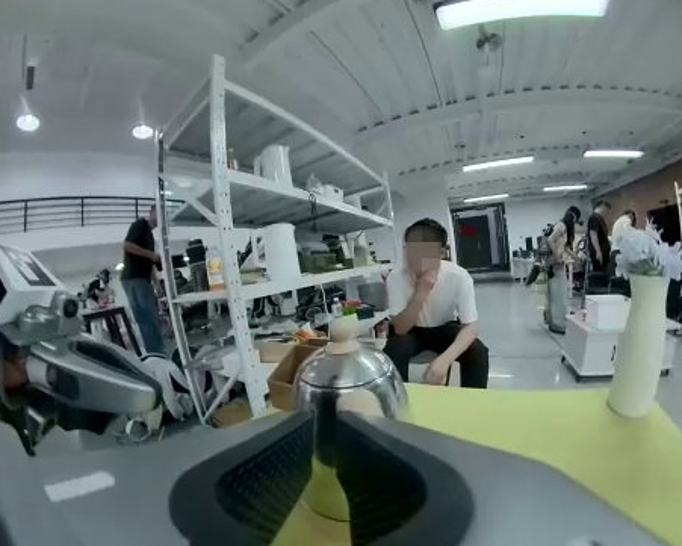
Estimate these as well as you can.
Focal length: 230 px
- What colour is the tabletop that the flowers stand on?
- Yellow
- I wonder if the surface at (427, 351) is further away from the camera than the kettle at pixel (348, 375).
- yes
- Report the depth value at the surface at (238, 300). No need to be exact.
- 72 centimeters
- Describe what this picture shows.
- A gripper is positioned at a shiny metal kettle-like vessel with a light-coloured knob, with a seated man in a white shirt, metal shelves and other people in a large workshop behind it.
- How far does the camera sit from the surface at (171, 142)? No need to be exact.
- 97 centimeters
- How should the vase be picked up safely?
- Grip it gently around its body and keep it upright so that it doesn't tip or drop the flowers.
